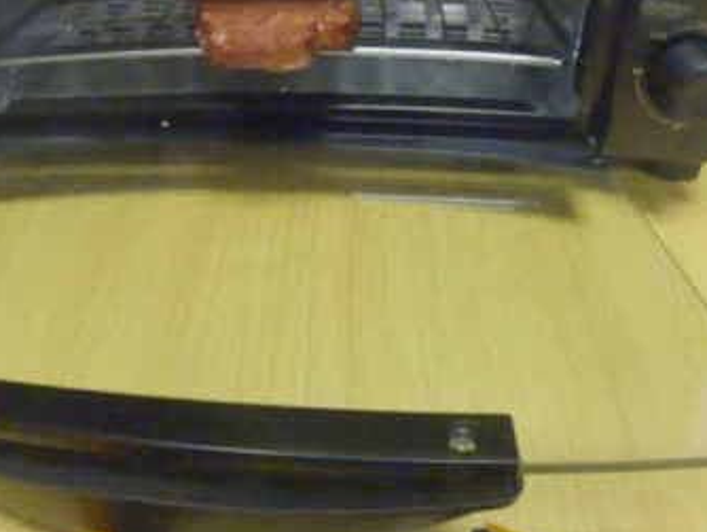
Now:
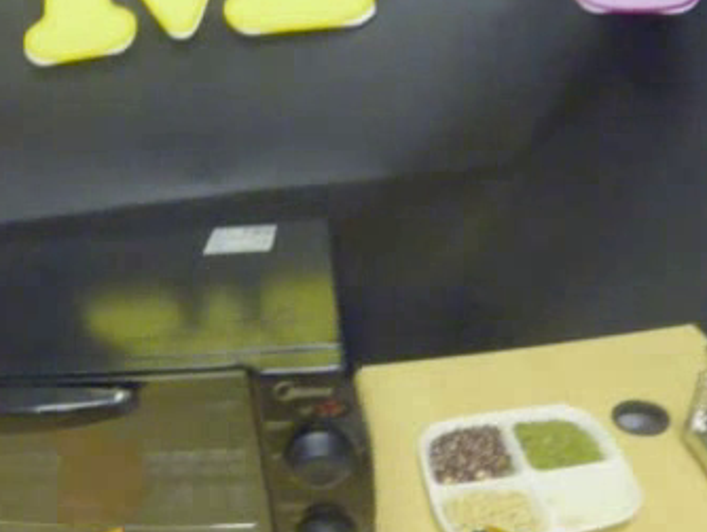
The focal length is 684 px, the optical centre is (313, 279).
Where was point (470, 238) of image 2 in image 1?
out of view
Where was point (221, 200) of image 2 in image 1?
out of view
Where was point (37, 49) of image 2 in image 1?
out of view
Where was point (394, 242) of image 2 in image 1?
out of view
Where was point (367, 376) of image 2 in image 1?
hidden
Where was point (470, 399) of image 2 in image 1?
out of view
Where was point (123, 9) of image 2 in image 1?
out of view
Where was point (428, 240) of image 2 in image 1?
out of view
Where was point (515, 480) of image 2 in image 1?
out of view
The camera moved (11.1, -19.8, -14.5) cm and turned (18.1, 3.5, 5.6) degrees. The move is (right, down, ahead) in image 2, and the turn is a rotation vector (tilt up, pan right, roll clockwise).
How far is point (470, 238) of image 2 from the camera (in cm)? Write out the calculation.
Same point in image 1: out of view, so can't triangulate
Depth by eye ≈ 71.7 cm
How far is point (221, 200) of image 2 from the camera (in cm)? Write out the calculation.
Same point in image 1: out of view, so can't triangulate
Depth by eye ≈ 68.1 cm
